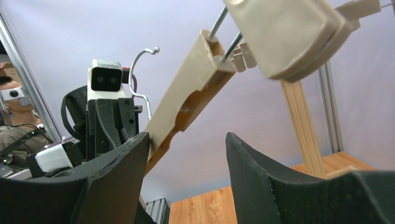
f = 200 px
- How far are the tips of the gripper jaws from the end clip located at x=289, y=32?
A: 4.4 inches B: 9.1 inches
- A
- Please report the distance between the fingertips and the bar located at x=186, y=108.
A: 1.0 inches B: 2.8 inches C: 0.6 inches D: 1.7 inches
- D
